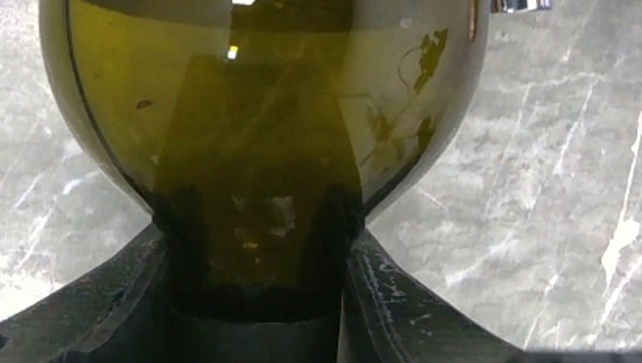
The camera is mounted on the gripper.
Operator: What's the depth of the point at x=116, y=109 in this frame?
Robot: 10 centimeters.
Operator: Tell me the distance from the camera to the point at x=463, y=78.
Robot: 12 centimeters.
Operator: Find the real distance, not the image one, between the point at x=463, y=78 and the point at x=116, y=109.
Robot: 6 centimeters.
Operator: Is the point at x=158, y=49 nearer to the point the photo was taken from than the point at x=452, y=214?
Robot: Yes.
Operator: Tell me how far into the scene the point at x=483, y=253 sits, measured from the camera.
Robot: 32 centimeters.
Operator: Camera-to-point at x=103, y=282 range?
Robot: 10 centimeters.
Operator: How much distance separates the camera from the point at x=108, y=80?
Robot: 10 centimeters.
